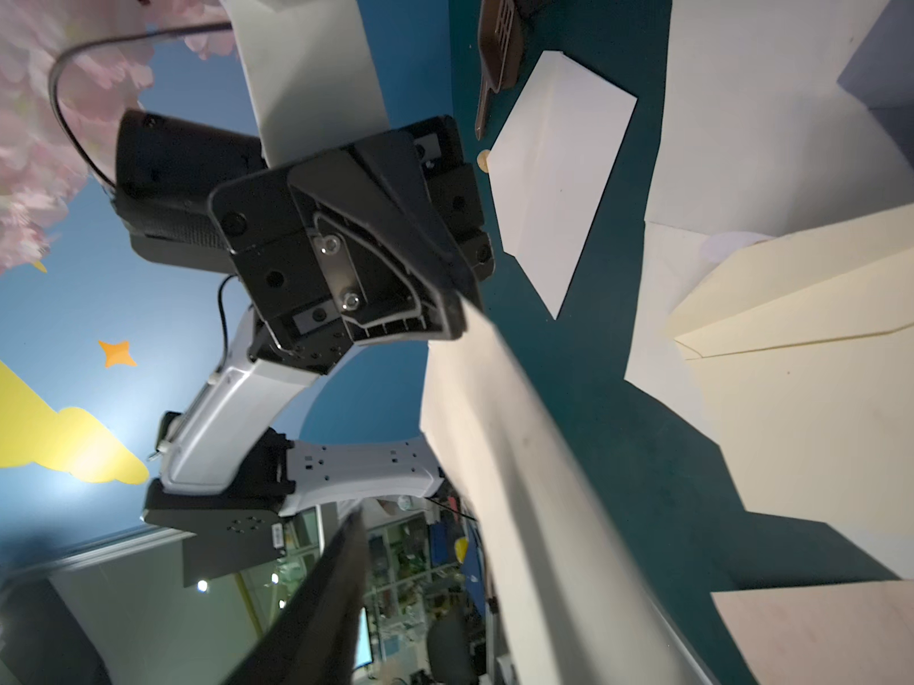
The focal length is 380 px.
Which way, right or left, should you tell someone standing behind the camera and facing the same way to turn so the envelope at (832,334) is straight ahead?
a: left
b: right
b
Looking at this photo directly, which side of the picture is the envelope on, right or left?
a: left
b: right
b
